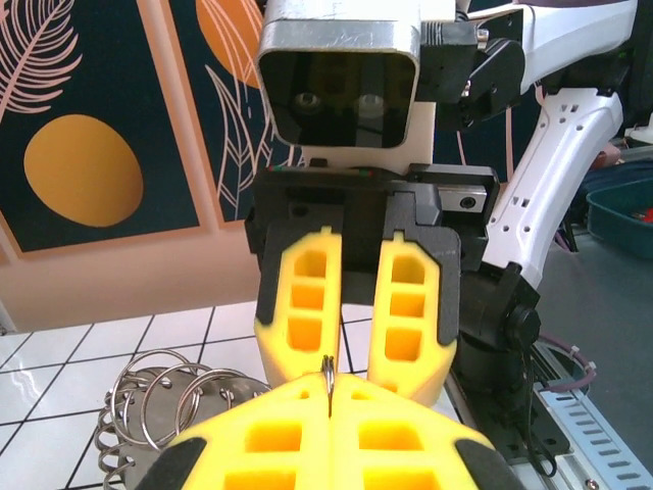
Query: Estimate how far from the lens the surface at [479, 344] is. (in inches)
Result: 15.7in.
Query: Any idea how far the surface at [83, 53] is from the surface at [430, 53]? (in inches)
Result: 24.6in.
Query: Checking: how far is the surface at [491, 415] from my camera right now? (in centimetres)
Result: 39.8cm.
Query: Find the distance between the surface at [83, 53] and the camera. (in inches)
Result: 22.1in.
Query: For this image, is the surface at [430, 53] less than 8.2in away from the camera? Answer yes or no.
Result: Yes.
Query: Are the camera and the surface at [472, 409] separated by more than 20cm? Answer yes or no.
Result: Yes.
